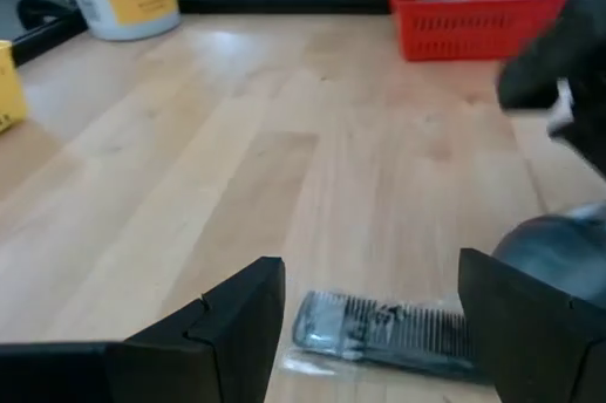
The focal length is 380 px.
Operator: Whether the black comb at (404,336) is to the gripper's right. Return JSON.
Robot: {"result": true}
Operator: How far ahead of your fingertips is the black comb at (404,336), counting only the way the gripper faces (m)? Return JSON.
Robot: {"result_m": 0.035}
